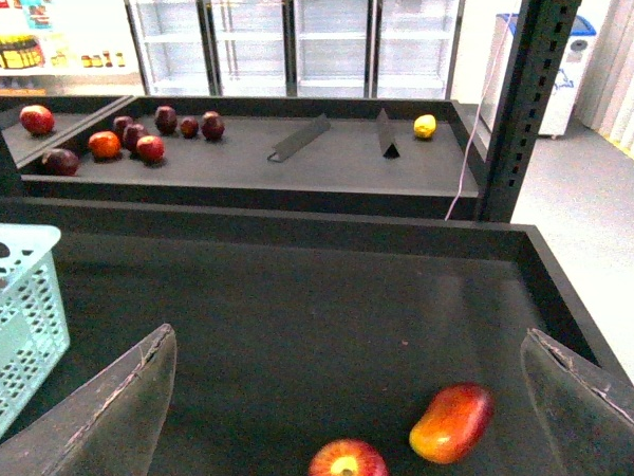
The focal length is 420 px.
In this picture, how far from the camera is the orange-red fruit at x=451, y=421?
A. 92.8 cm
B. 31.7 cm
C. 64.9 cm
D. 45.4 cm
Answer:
D
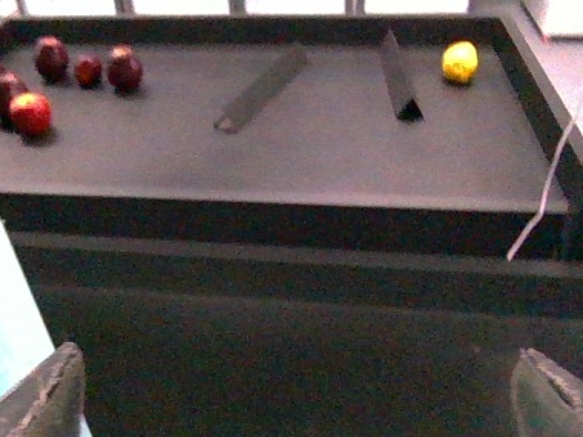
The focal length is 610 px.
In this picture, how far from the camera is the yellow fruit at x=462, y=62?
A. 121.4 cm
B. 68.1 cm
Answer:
A
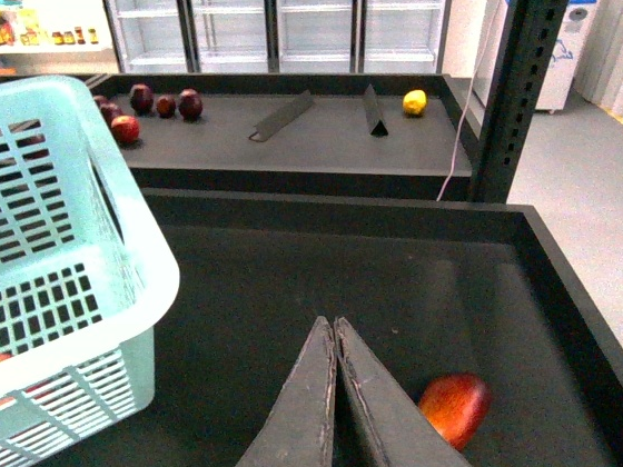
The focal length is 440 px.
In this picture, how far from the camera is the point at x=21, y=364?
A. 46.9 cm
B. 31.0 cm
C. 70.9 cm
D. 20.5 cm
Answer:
D
